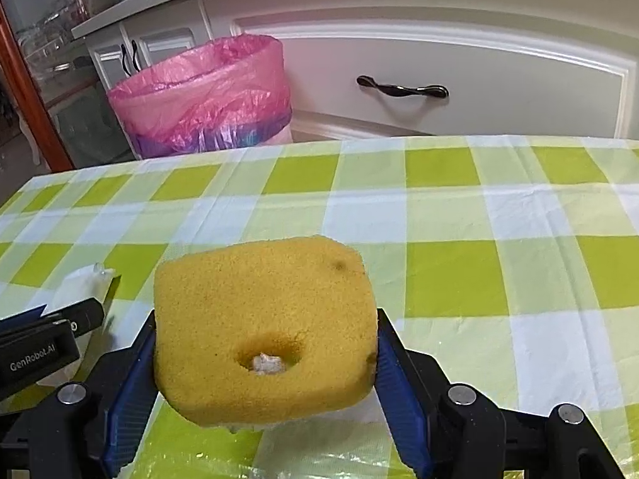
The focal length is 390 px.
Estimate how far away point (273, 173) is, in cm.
33.0
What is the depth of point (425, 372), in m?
0.084
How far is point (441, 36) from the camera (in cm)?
36.5
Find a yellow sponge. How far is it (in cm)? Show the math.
Pixel: (249, 311)
Edges: (156, 343), (376, 322)
Apparent span = √((376 - 156)² + (343 - 322)²) = 221 px
Physical span ≈ 6.3 cm
Distance from the camera = focal length · physical span / apparent span = 390 · 6.3 / 221 = 11.1 cm
